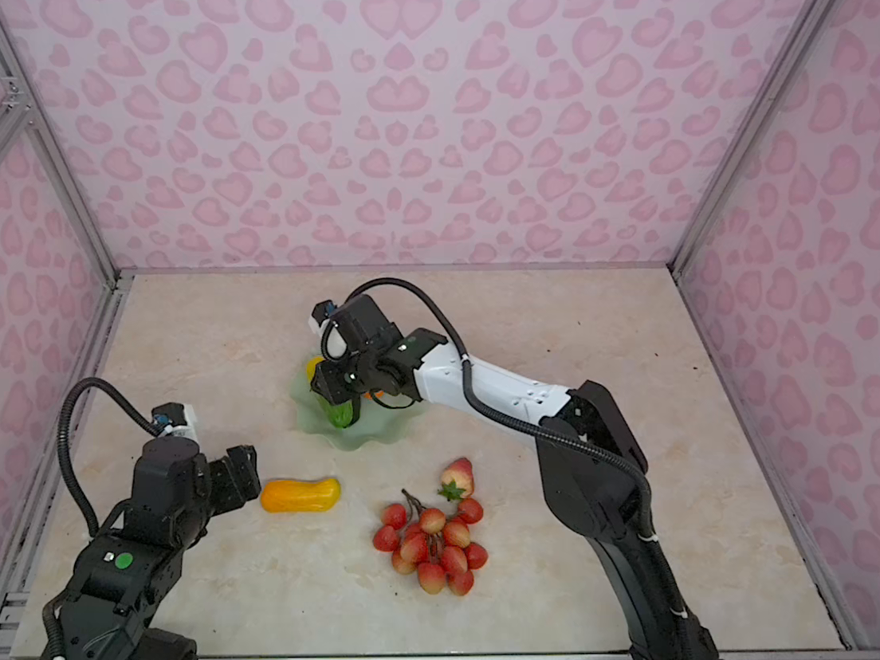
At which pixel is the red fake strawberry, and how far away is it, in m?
(457, 478), 0.890 m
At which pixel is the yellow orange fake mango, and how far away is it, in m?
(320, 494), 0.888 m
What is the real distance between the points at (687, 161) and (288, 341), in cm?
80.3
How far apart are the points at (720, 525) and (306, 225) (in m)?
0.87
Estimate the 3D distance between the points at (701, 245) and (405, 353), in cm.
81.7
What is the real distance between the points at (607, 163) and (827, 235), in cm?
35.4
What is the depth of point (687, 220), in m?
1.19
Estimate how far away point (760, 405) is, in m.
1.04
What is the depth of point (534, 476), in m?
0.94
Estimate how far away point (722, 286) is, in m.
1.15
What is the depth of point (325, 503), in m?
0.89
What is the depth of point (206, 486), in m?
0.69
